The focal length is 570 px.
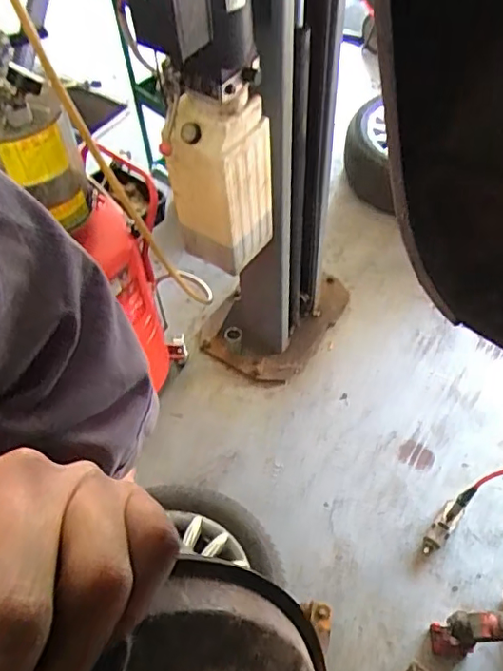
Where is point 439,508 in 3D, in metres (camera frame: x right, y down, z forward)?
(0.604, 0.554, 1.725)

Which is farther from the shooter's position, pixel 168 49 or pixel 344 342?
pixel 344 342

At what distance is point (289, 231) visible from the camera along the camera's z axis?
2113mm

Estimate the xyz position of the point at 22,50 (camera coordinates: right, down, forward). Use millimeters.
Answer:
(-489, -607, 1348)

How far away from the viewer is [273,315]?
2146mm

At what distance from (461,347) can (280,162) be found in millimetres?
956

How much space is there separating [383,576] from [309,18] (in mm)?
1535

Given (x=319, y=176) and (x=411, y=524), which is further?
(x=319, y=176)

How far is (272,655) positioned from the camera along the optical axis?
228 mm

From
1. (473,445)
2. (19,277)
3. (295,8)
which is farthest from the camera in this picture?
(473,445)

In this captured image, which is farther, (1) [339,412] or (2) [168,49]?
(1) [339,412]

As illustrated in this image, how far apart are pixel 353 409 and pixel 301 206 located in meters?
0.749

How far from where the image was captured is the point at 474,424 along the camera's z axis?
194.0 cm

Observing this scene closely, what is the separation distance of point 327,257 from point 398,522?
44.85 inches

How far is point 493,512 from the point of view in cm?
177.1

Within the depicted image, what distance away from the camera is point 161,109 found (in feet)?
7.340

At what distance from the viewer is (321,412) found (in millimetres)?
2031

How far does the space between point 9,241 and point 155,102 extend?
214.9 cm

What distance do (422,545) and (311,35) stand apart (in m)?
1.447

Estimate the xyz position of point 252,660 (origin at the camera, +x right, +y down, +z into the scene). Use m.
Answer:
(0.000, 0.132, 0.218)

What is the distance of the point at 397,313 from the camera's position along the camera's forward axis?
227.7cm

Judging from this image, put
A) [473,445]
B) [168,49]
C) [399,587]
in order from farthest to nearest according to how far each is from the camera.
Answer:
1. [473,445]
2. [399,587]
3. [168,49]

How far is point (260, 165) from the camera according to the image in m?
1.409
